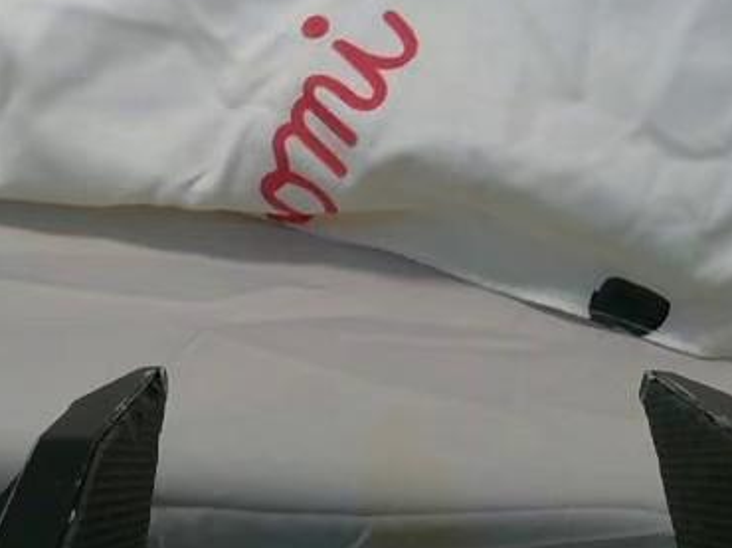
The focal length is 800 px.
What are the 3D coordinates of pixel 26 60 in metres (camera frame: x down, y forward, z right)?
(-0.062, 0.235, -0.098)

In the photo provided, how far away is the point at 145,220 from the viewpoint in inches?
10.84

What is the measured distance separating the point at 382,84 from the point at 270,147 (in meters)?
0.036

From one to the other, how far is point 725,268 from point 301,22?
13.1 cm

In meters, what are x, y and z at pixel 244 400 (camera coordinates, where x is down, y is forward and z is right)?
(0.040, 0.255, -0.039)

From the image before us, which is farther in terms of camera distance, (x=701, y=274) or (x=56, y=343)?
(x=56, y=343)

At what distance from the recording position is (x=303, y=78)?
22.7cm

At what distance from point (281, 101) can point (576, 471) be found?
5.25 inches

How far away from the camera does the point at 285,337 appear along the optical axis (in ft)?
0.856

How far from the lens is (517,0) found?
22.1cm

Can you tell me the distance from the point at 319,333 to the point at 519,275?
6.5 cm

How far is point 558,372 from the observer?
9.50 inches

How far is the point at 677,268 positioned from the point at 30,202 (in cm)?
21.0

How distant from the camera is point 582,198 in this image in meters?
0.218

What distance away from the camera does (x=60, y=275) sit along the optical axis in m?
0.280

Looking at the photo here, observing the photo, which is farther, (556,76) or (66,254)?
(66,254)

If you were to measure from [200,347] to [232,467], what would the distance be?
0.040m

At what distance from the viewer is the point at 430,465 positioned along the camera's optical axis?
0.244m

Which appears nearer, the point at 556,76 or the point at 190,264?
the point at 556,76

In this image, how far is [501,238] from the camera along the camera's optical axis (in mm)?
233

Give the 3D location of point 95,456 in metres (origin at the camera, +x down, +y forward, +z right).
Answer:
(0.019, 0.083, -0.028)
